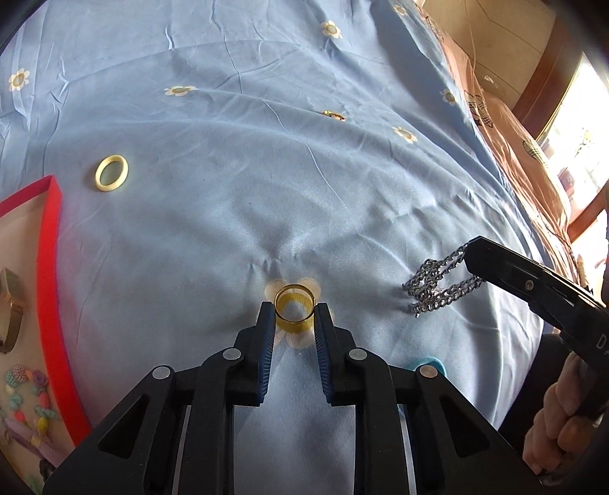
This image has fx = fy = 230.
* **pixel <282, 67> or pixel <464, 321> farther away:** pixel <282, 67>
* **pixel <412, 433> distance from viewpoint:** 5.2 centimetres
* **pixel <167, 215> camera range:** 14.8 centimetres
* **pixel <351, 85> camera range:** 35.1 centimetres
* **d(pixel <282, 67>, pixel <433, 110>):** 36.2 centimetres
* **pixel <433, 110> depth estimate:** 40.5 centimetres
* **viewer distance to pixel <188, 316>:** 11.7 centimetres
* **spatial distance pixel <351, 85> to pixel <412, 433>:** 48.1 centimetres
